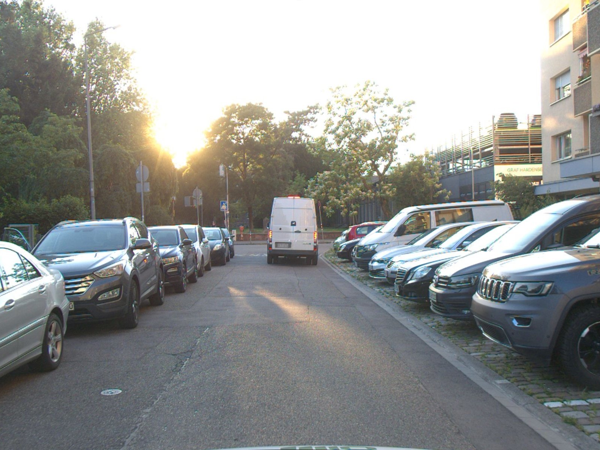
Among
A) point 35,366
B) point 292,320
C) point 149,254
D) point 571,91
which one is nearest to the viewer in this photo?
point 35,366

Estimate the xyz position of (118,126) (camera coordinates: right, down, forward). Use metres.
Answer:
(-15.22, -7.87, 50.61)

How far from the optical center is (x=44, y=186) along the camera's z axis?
28282 mm

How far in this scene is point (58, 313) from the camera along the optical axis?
22.5 feet

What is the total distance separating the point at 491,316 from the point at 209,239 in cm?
1623

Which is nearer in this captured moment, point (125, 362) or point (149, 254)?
point (125, 362)

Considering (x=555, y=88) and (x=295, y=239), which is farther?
(x=555, y=88)

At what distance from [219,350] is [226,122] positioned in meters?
64.2

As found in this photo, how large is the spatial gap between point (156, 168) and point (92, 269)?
2422 cm

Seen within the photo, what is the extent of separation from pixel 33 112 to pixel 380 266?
91.1 feet

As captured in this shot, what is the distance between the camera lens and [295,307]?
11213mm

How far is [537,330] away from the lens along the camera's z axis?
5.81m

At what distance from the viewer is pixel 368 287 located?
1545cm

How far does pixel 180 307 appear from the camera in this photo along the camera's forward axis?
11452mm

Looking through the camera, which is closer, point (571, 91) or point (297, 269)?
point (297, 269)

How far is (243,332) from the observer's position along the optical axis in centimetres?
857

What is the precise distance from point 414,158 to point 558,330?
47.6 meters

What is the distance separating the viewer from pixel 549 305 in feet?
17.9

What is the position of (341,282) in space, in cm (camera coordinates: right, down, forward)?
(114, 151, 1655)

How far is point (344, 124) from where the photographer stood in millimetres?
49467

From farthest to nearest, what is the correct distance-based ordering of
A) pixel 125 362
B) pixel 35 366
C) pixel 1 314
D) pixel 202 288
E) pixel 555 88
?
pixel 555 88 → pixel 202 288 → pixel 125 362 → pixel 35 366 → pixel 1 314

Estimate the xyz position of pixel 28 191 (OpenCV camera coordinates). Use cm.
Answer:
(-1292, -153, 2876)

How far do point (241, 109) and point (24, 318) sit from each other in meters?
67.4
